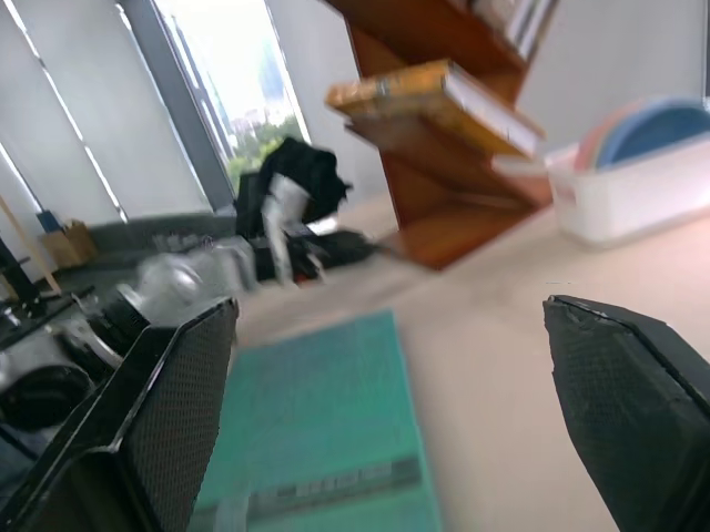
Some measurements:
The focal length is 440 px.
**What's the depth of the spot at (231, 268) in this frame? Answer in a sentence.**
From where the picture was taken, the spot at (231, 268) is about 45.1 cm away.

**Let me know how far beyond the spot at (580, 396) the spot at (479, 137) sits along the viewing direction. Answer in a sentence.**
Relative to the camera, the spot at (479, 137) is deeper than the spot at (580, 396) by 34.7 cm.

**Estimate the distance from the camera to the spot at (572, 428). Answer in a sentence.**
Along the camera's viewing axis, the spot at (572, 428) is 8.9 cm out.

**How far from the spot at (367, 63) is the spot at (479, 137)? Answer in a sentence.**
The real-world distance between the spot at (479, 137) and the spot at (367, 63) is approximately 18.7 cm.

**Looking at this photo, what's the depth of the spot at (367, 63)? Answer in a sentence.**
From where the picture was taken, the spot at (367, 63) is about 52.9 cm away.

**Please compute the straight-line distance between the spot at (572, 428) and the spot at (231, 268). Answer in a sentence.**
The spot at (572, 428) and the spot at (231, 268) sit about 40.0 cm from each other.

**Depth ordering question: the spot at (555, 325) in front of the spot at (469, 123) relative to the camera? Write 1 for yes and 0 for no.**
1

